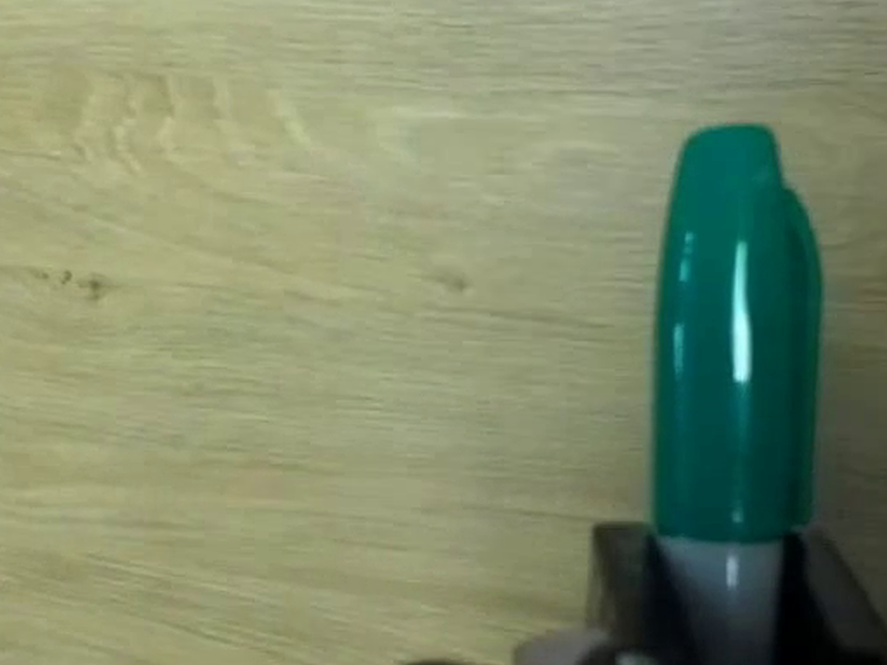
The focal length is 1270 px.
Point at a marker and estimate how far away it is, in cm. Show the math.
Pixel: (733, 345)
Opposite edges: (653, 430), (813, 438)
Apparent size = sqrt((813 - 653)**2 + (438 - 430)**2) = 160 px
Actual size ~ 1.9 cm
Depth = focal length * actual size / apparent size = 1270 * 1.9 / 160 = 15.1 cm
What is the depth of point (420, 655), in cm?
48.2
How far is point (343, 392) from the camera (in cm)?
42.4
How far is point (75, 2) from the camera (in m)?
0.382
